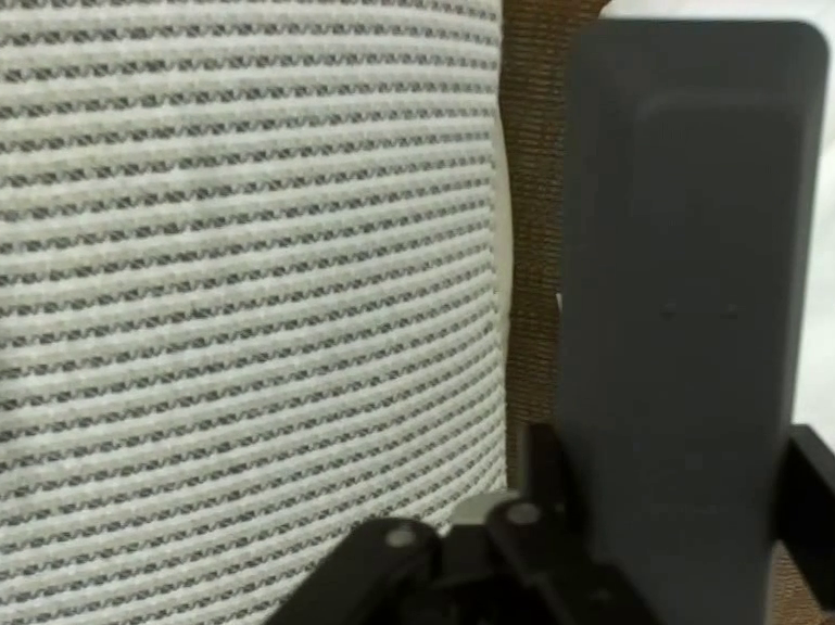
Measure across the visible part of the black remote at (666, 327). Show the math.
Actual size: about 4.3 cm
Endpoints: (560, 318), (798, 340)
Size in the image = sqrt((798 - 560)^2 + (340 - 318)^2) = 239 px
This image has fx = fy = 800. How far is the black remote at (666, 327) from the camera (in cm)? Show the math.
Distance from the camera = focal length * actual size / size in the image = 800 * 4.3 / 239 = 14.4 cm
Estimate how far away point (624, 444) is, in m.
0.15
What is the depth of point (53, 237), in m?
0.18
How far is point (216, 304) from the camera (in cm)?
20.4
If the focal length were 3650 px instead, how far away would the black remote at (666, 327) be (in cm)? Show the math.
Distance from the camera = focal length * actual size / size in the image = 3650 * 4.3 / 239 = 65.7 cm
